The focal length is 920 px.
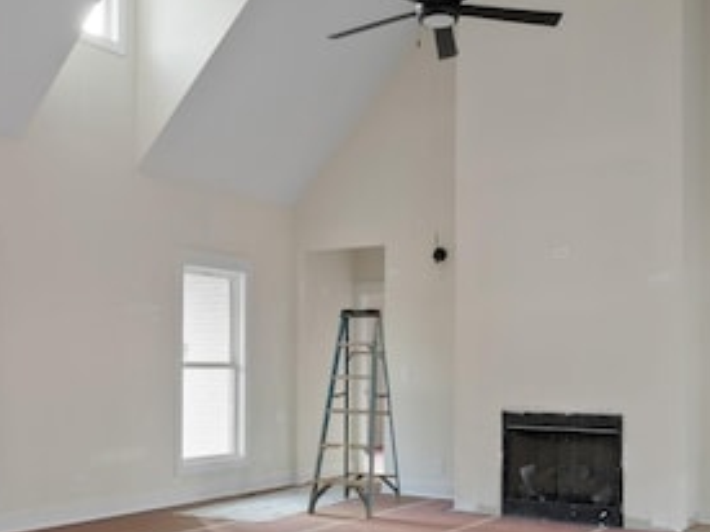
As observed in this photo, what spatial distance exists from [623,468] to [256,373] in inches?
140

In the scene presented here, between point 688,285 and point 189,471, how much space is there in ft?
14.5

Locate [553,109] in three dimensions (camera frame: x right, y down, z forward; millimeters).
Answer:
(1590, -1234, 7663)

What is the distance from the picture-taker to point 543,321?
7522 mm

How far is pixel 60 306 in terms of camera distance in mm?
6949

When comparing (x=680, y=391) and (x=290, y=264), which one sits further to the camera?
(x=290, y=264)

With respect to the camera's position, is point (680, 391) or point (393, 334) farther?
point (393, 334)

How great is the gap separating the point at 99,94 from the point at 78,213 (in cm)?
98

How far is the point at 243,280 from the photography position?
885 centimetres

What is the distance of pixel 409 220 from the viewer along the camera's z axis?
29.2ft

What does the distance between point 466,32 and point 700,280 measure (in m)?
2.85

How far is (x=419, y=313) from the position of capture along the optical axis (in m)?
8.76

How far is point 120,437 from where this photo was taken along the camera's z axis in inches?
289

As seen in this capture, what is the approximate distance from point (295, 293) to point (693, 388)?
13.0 ft

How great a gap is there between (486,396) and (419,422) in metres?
1.21

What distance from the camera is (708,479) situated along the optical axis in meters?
7.36

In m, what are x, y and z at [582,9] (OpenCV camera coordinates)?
(1.78, -2.00, 7.61)

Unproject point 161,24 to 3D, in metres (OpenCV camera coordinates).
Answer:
(-1.58, -1.94, 7.68)

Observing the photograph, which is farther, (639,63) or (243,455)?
(243,455)

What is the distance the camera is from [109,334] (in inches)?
289

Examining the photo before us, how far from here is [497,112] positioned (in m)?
7.93
